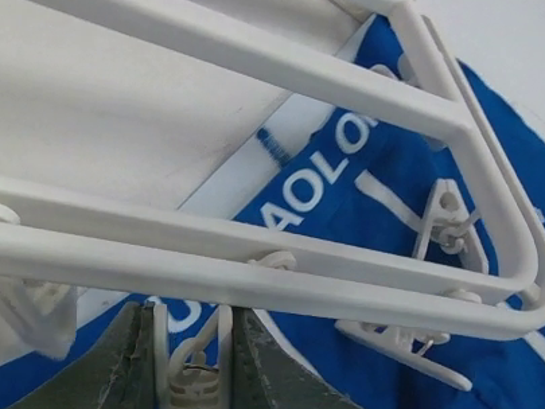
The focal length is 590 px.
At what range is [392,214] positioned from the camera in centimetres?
29.5

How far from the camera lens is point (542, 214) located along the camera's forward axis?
352 millimetres

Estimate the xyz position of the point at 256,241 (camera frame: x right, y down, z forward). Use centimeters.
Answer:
(-0.5, 1.0, 15.3)

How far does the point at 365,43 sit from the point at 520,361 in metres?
0.18

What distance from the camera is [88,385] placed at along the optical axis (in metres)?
0.09

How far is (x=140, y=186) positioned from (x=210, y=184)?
3.1 centimetres

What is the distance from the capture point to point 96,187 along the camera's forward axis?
0.23 m

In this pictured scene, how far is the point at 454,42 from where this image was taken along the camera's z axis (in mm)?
390

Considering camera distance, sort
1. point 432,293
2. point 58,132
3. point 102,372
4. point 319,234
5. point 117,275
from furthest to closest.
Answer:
point 319,234, point 58,132, point 432,293, point 117,275, point 102,372

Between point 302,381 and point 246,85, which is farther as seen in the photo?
point 246,85

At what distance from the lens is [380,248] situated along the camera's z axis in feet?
0.92

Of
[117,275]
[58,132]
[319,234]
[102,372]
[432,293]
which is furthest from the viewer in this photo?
[319,234]

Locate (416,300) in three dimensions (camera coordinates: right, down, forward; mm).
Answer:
(41, 29, 177)

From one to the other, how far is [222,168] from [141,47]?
0.07 meters

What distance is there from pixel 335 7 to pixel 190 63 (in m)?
0.11

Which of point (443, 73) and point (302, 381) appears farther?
point (443, 73)

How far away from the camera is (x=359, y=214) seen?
0.29 m

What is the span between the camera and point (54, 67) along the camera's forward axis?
23.9 centimetres

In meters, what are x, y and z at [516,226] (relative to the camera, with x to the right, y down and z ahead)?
(0.087, 0.009, 0.226)

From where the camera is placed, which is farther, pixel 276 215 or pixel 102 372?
pixel 276 215

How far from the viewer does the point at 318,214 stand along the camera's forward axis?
0.27 m

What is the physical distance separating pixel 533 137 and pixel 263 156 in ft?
0.64

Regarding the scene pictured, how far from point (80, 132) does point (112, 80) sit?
0.104ft
